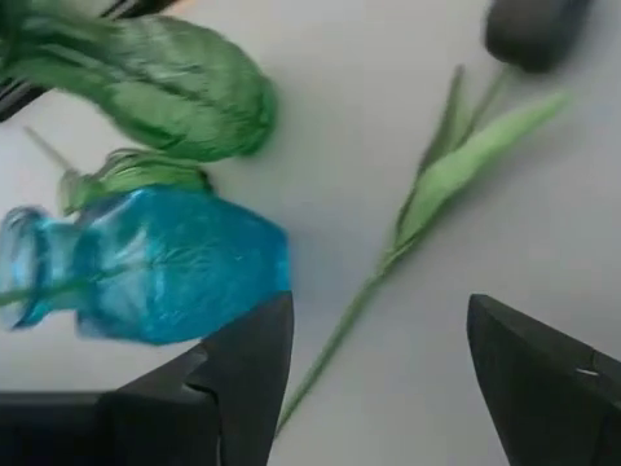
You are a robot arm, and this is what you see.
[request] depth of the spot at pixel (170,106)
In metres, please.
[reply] I'd estimate 0.211 metres.
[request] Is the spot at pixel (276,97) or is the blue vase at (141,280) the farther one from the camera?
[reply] The spot at pixel (276,97) is the more distant one.
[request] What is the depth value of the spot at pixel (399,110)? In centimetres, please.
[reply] It's about 21.2 centimetres away.
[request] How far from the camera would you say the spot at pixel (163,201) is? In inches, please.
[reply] It's roughly 7.1 inches from the lens.
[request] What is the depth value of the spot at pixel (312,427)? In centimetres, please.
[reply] Depth: 23.5 centimetres.
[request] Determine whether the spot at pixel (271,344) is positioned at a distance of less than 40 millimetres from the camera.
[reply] no
